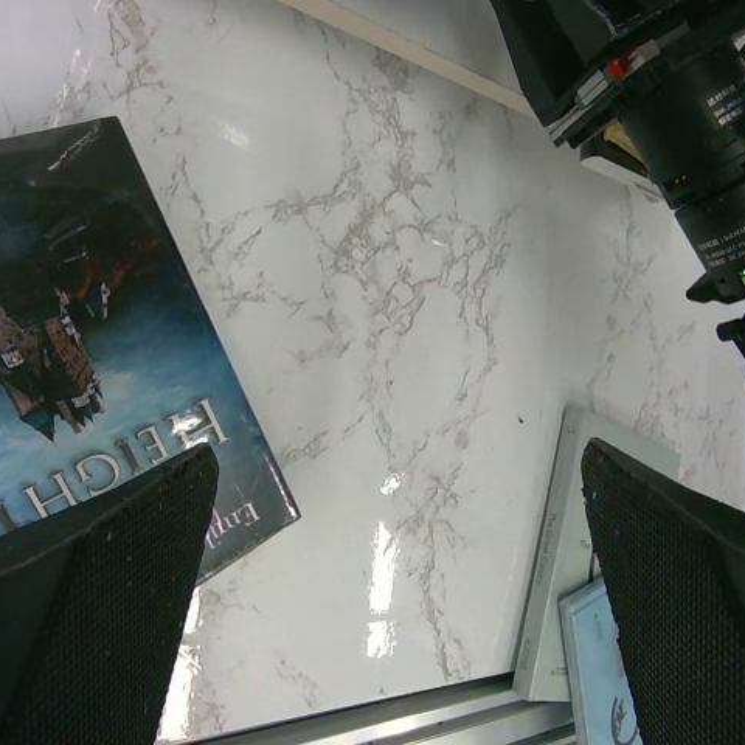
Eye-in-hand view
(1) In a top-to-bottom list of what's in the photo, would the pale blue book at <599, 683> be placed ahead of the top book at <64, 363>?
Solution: no
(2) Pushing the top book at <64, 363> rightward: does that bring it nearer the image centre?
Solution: yes
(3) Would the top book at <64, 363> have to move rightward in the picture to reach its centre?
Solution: yes
